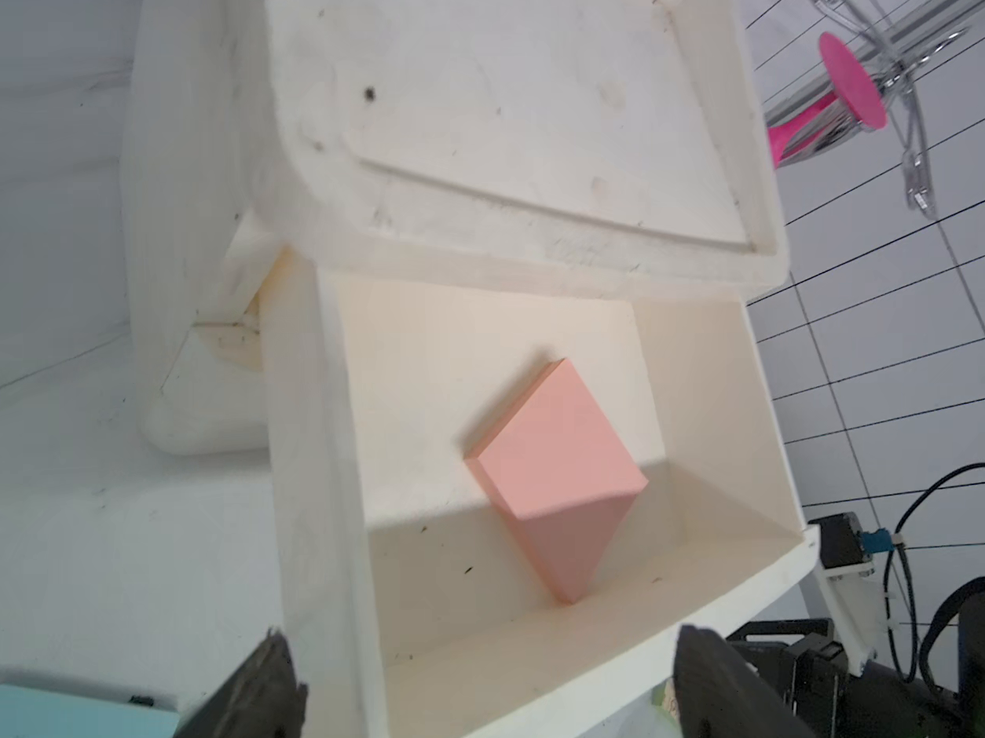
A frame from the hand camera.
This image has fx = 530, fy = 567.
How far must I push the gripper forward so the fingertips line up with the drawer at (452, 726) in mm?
approximately 18 mm
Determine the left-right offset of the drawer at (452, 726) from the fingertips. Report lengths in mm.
left: 6 mm
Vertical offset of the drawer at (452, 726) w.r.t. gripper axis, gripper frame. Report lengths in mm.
down: 52 mm
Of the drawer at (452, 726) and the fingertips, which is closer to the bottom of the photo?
the drawer at (452, 726)
